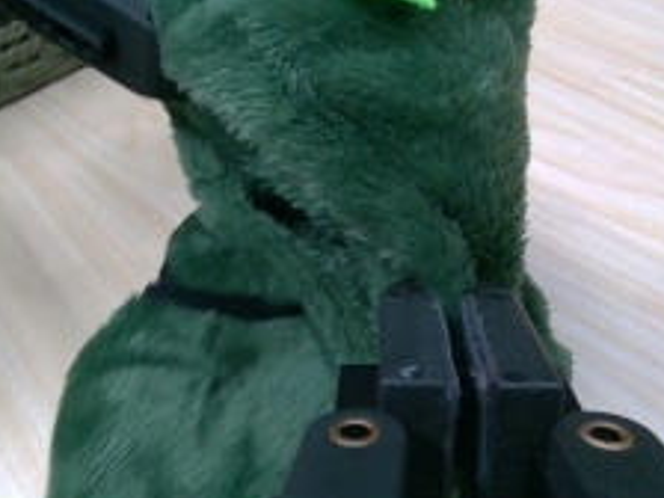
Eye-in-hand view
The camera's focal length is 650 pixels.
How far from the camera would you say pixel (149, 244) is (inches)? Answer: 10.8 in
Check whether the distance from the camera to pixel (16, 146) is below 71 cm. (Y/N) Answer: Y
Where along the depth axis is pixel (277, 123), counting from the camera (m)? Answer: 0.117 m
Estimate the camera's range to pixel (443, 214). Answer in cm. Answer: 10.2 cm
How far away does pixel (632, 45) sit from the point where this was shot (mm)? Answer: 311 mm
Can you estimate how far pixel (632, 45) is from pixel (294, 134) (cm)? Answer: 26.0 cm
